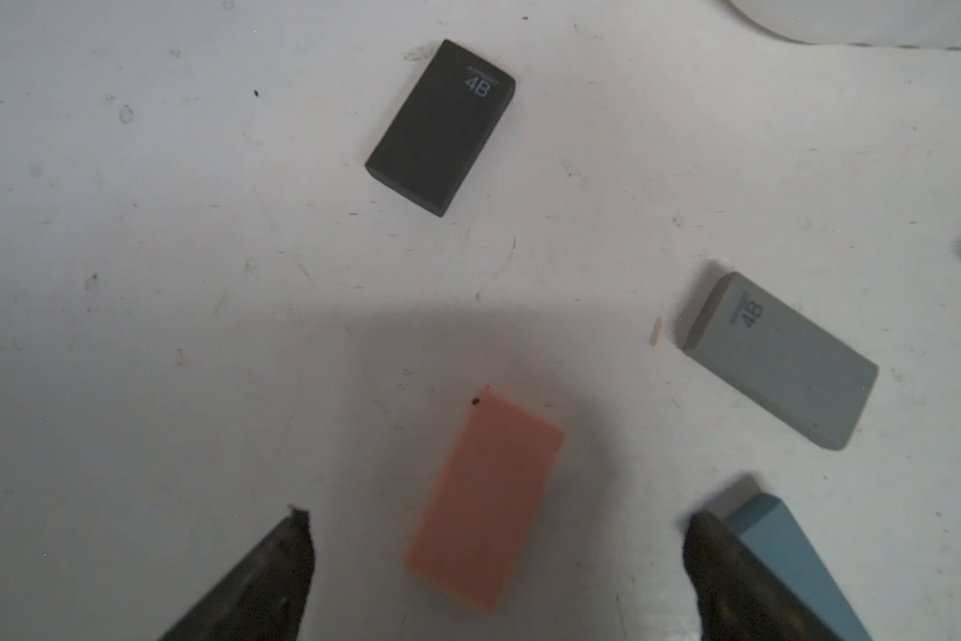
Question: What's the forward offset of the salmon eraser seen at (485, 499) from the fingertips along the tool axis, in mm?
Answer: 12 mm.

